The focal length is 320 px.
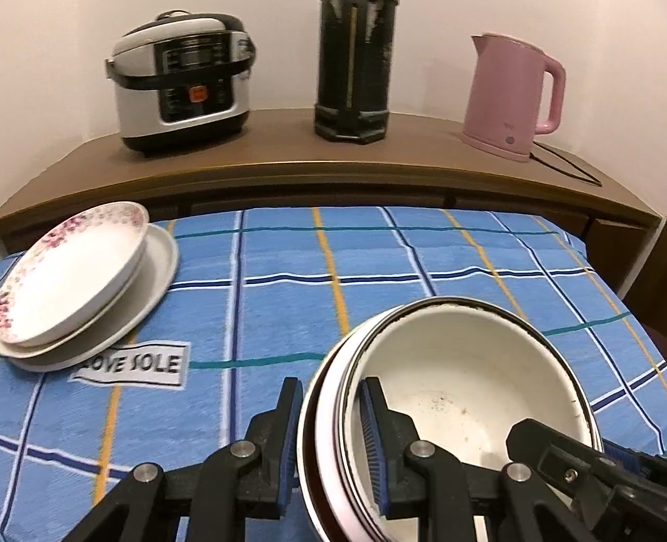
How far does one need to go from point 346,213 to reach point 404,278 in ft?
0.384

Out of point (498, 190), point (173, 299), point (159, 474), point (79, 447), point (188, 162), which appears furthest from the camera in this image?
point (498, 190)

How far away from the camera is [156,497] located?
51 millimetres

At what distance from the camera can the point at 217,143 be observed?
425 mm

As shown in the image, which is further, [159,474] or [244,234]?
[244,234]

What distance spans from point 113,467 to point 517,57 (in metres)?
0.705

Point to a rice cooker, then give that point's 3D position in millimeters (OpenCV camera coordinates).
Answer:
[181,82], at (-189, -247, 326)

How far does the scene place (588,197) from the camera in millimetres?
440

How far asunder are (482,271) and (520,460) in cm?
21.7

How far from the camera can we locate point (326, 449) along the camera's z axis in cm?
7.6

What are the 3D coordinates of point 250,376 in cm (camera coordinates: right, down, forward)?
(-5.1, 6.4, 18.7)

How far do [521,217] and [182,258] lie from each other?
0.435m

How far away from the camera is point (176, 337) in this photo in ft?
0.670

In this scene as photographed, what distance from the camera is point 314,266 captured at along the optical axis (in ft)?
0.901

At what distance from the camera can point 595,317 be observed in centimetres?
25.0

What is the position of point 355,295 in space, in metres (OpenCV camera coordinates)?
(0.017, 0.019, 0.251)

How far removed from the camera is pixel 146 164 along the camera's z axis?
36.5 centimetres

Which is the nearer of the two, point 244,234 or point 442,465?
point 442,465
